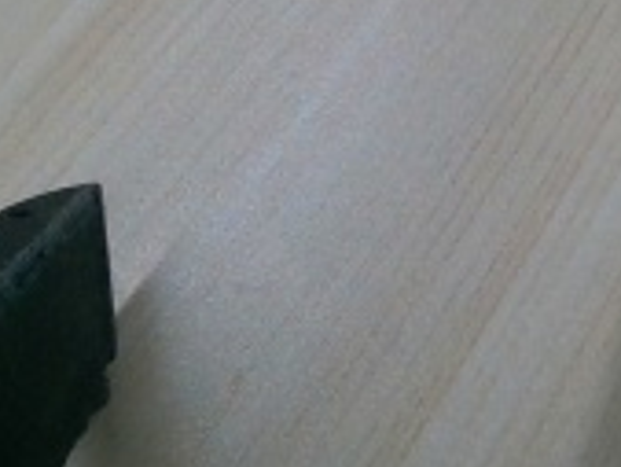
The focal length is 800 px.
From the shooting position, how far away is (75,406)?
0.083 metres

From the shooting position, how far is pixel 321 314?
0.106 meters

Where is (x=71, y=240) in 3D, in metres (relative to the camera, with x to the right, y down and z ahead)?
(-0.024, 0.001, 0.081)

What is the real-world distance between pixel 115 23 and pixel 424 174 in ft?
0.182

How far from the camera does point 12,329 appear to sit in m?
0.070

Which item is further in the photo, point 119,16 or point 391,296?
point 119,16

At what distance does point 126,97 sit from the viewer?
0.400 ft

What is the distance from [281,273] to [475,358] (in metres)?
0.028

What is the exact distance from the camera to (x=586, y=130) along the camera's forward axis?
4.56 inches

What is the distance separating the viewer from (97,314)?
0.286ft

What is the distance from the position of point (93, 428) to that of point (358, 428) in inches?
1.29

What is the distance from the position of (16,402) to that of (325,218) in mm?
52

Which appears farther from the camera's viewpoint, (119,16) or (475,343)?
(119,16)

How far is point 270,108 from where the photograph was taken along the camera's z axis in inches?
4.72

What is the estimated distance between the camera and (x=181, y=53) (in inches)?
4.92

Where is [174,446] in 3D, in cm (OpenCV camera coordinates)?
(-1.6, 2.6, 10.0)

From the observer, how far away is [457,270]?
10.8 centimetres

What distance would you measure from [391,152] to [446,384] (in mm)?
34

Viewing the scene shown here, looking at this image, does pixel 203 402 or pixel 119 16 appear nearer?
pixel 203 402

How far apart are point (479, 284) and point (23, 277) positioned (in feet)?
0.194

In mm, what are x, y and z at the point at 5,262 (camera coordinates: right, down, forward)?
(-27, 2, 72)
